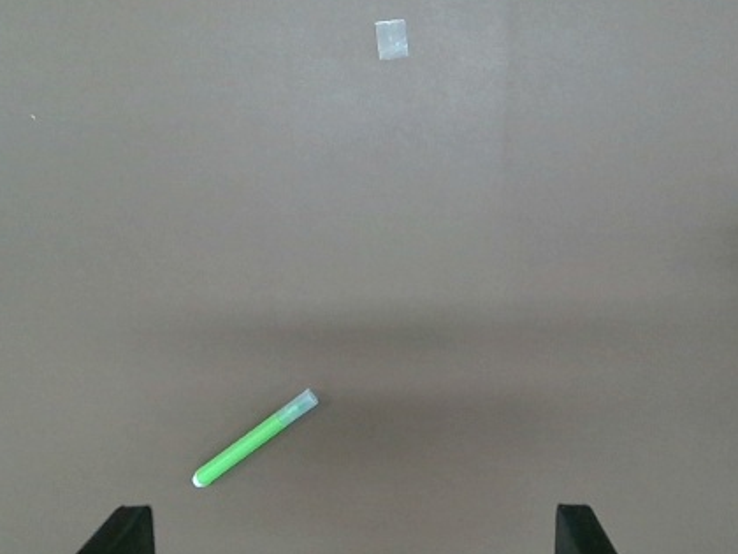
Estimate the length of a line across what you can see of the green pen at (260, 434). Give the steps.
True span ≈ 13.8 cm
Endpoints: (193, 484), (315, 394)
Apparent span = √((315 − 193)² + (484 − 394)²) = 152 px
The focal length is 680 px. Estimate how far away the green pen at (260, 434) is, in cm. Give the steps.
Distance = focal length × true span ÷ apparent span = 680 × 13.8 ÷ 152 = 61.7 cm
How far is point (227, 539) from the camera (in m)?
0.616
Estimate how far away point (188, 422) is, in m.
0.599
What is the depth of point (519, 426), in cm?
59.2
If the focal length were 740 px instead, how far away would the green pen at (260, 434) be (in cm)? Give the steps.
Distance = focal length × true span ÷ apparent span = 740 × 13.8 ÷ 152 = 67.2 cm
